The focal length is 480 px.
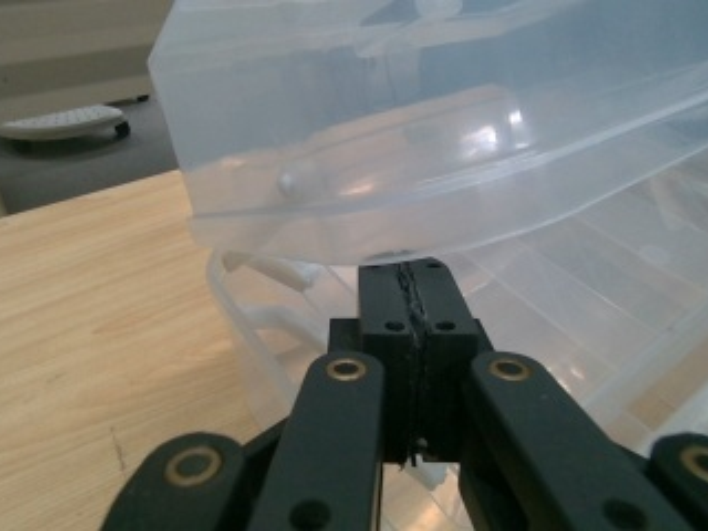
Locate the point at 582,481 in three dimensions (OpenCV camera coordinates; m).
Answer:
(0.025, 0.023, 0.052)

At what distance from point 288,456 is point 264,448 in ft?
0.045

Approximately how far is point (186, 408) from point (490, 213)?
0.235m

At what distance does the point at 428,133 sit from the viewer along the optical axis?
0.116 meters

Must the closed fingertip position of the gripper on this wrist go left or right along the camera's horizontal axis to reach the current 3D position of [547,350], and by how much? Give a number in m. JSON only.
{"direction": "right", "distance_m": 0.099}

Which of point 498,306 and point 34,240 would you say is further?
point 34,240

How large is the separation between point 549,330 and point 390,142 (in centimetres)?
20.1

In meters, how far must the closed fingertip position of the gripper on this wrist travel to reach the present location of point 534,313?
0.196

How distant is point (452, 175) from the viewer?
11.0 cm

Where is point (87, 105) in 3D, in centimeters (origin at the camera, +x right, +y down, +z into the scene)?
(-69.4, -41.8, 122.7)

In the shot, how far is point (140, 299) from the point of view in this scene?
346mm

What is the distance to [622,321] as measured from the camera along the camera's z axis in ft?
0.922

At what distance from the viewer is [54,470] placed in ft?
0.816

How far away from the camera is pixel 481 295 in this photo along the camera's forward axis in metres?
0.289

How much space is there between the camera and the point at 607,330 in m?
0.277

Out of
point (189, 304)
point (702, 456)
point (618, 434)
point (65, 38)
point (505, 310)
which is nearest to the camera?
point (702, 456)

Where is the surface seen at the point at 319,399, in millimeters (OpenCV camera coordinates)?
(-5, 18, 66)

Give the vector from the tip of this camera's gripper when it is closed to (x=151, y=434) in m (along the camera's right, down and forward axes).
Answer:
(-0.123, 0.089, 0.155)

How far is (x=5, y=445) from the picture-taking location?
257 mm

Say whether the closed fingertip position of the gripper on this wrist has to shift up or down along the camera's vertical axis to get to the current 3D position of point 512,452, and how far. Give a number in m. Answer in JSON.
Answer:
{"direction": "down", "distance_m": 0.017}

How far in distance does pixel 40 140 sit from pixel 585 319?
76.83 inches

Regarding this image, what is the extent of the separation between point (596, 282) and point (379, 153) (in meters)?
0.236

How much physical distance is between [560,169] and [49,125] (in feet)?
6.050

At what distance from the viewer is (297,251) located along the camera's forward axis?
0.133m

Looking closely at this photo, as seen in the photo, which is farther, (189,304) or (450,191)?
(189,304)

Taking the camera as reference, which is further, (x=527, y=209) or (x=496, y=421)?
(x=527, y=209)

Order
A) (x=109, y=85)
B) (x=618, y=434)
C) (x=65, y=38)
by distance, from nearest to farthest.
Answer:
(x=618, y=434)
(x=65, y=38)
(x=109, y=85)
